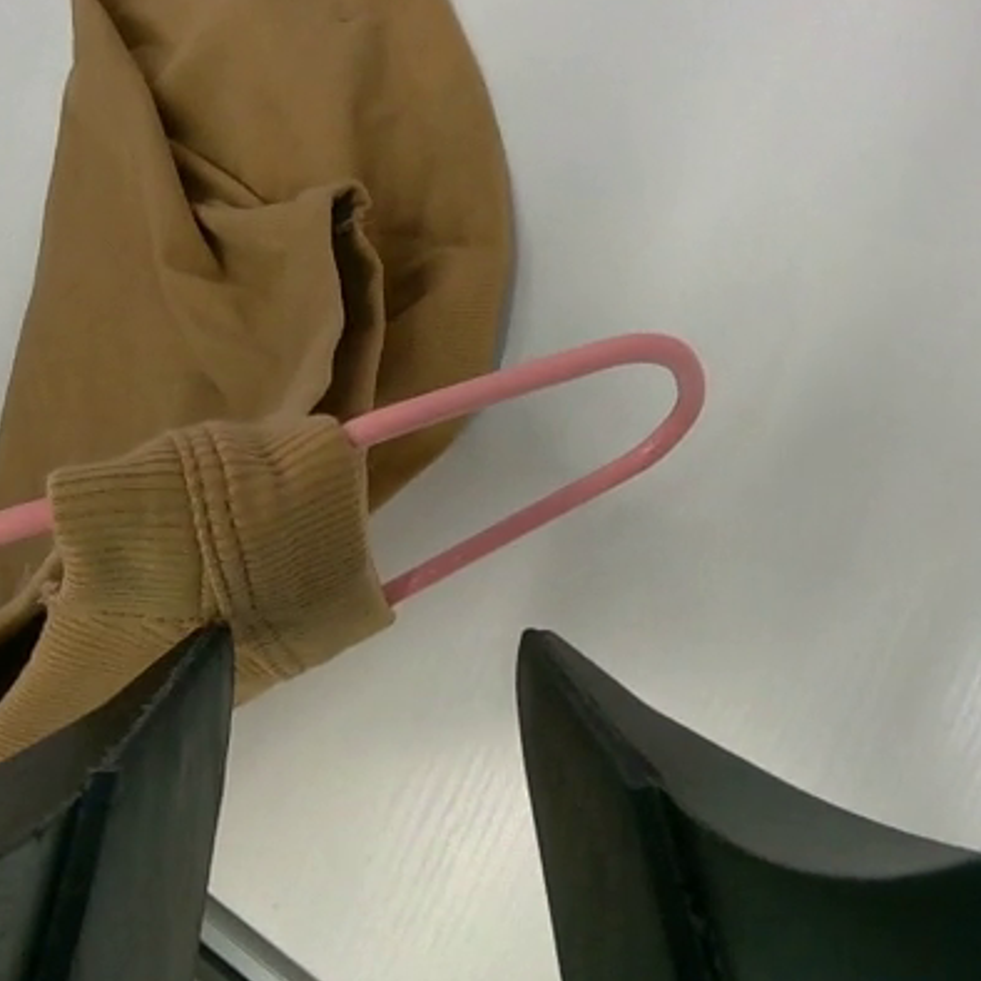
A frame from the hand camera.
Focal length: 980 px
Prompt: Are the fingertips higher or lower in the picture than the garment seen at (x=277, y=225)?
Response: lower

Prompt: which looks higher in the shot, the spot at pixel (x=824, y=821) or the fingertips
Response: the fingertips

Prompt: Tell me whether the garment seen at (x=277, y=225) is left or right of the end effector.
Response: left

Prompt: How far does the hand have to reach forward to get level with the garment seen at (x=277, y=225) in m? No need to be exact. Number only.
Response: 0.22

